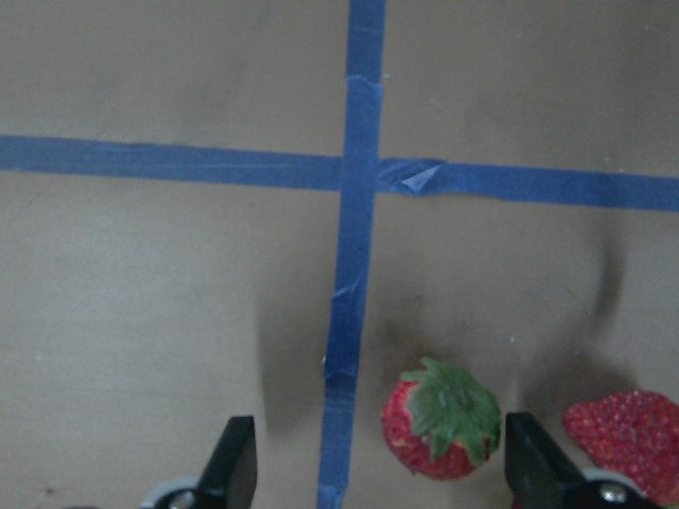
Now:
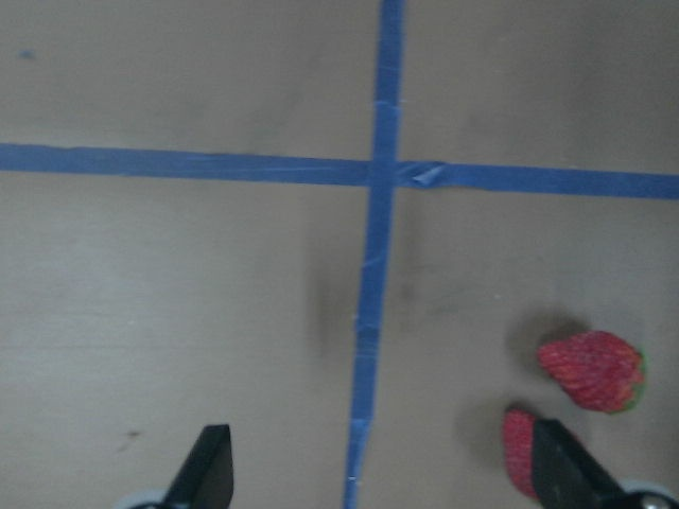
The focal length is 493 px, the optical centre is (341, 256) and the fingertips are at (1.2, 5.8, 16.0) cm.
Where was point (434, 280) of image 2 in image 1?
[428, 316]
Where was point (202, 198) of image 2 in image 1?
[119, 203]
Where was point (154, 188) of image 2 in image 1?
[56, 188]
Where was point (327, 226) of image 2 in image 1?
[285, 242]
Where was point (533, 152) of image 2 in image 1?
[564, 149]
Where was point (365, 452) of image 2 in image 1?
out of view
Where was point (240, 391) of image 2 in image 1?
[178, 446]
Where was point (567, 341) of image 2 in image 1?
[604, 405]
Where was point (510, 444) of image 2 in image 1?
out of view
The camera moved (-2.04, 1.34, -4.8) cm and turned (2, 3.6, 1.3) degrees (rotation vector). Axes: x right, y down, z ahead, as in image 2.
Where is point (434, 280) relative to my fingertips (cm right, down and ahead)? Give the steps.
Same point in image 1: (428, 316)
Lens distortion: small
Without the rotation = (428, 316) rotated by (-2, -3.6, -1.3) degrees = (398, 331)
Parallax in y = 331 - 280 = 51 px
Pixels from centre = 331 - 256 = 75 px
Depth = (focal length * move down - pixels from centre * move ahead) / parallax = (493 * 1.34 - 75 * (-4.8)) / 51 = (660.62 - (-360)) / 51 = 1020.62 / 51 = 20.0 cm
Right of the camera = (x - centre x) * depth / focal length = (434 - 341) * 20.0 / 493 = 3.8 cm
Down from the camera = (y - centre y) * depth / focal length = (280 - 256) * 20.0 / 493 = 1.0 cm
Offset = (right, down, depth) - fingertips = (3.8, 1.0, 20.0) - (1.2, 5.8, 16.0) = (2.6, -4.8, 4.0) cm
Would the fingertips close on that exact spot? no
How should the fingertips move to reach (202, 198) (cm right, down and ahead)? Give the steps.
Same point in image 1: (119, 203)
Lens distortion: small
Without the rotation = (119, 203) rotated by (-2, -3.6, -1.3) degrees = (80, 225)
Parallax in x = 80 - 202 = -122 px
Pixels from centre = 80 - 341 = -261 px
Depth = (focal length * move right - pixels from centre * move ahead) / parallax = (493 * (-2.04) - (-261) * (-4.8)) / (-122) = (-1005.72 - 1252.8) / (-122) = -2258.52 / (-122) = 18.5 cm
Right of the camera = (x - centre x) * depth / focal length = (202 - 341) * 18.5 / 493 = -5.2 cm
Down from the camera = (y - centre y) * depth / focal length = (198 - 256) * 18.5 / 493 = -2.2 cm
Offset = (right, down, depth) - fingertips = (-5.2, -2.2, 18.5) - (1.2, 5.8, 16.0) = (-6.4, -8.0, 2.5) cm
Would the fingertips close on that exact spot? no
